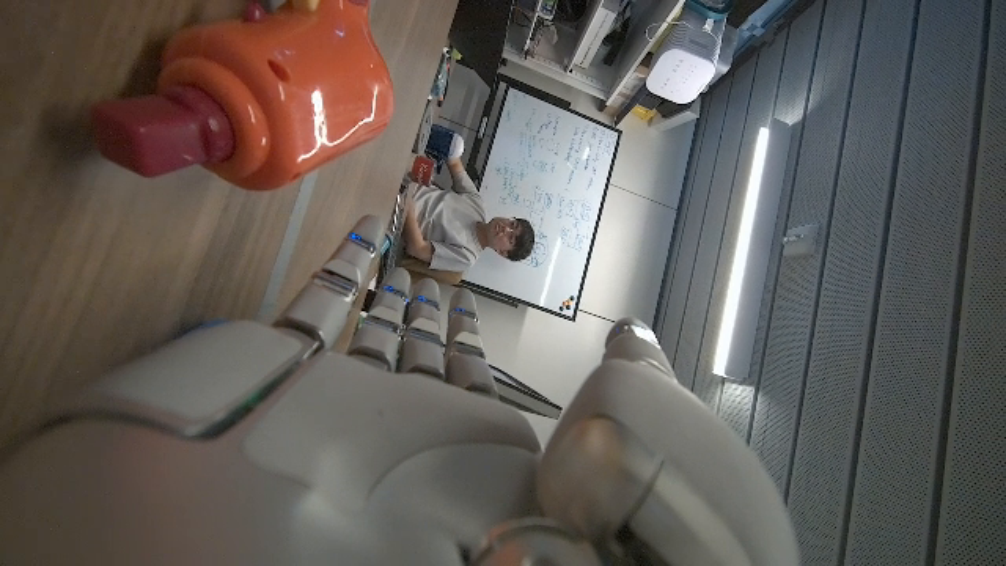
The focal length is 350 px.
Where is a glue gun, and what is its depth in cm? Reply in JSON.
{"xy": [269, 95], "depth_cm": 11.8}
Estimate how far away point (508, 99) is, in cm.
204.5
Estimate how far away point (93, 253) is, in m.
0.12
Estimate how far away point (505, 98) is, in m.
2.04
